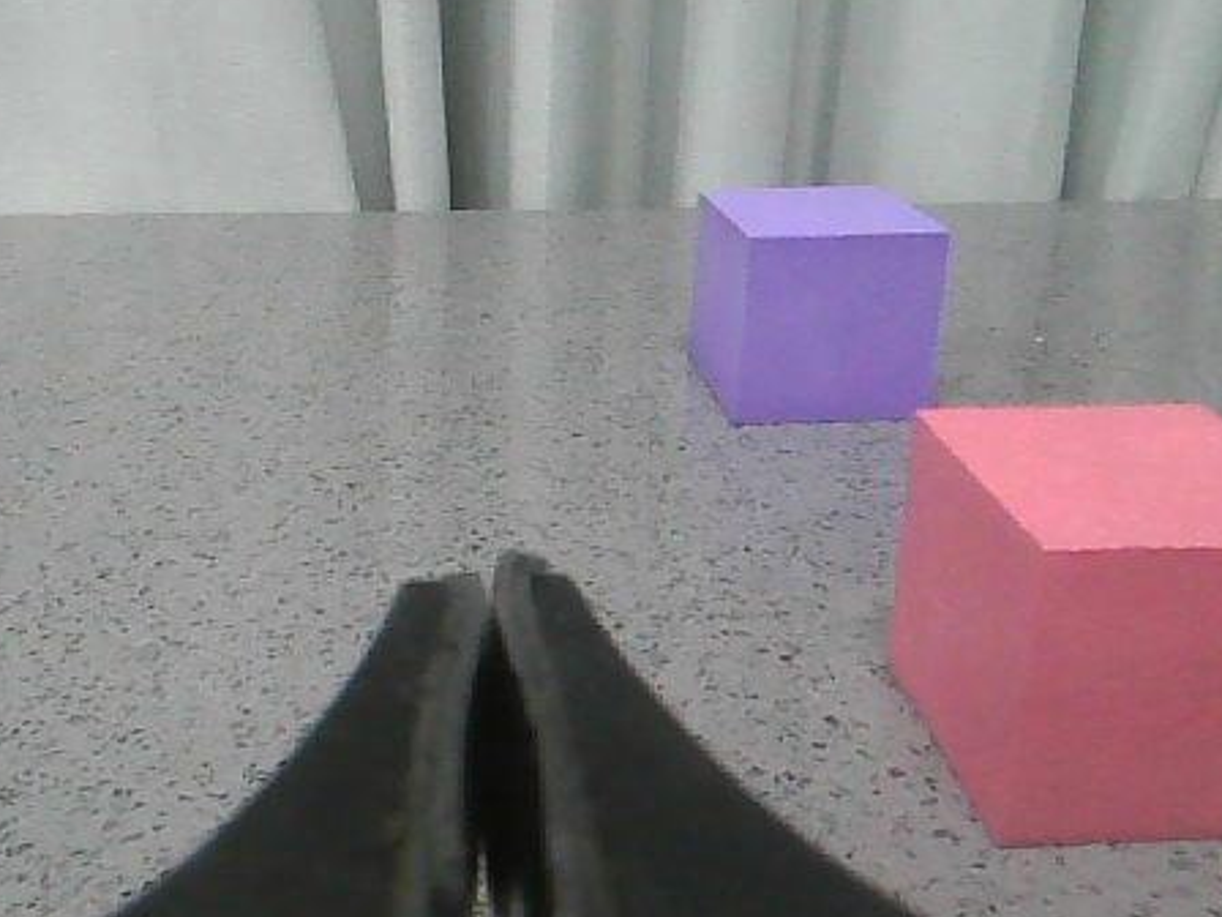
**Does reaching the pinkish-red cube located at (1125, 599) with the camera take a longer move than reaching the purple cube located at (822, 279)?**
no

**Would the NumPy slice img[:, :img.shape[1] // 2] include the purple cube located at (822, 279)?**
no

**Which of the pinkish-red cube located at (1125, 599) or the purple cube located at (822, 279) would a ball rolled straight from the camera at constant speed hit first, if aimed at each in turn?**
the pinkish-red cube

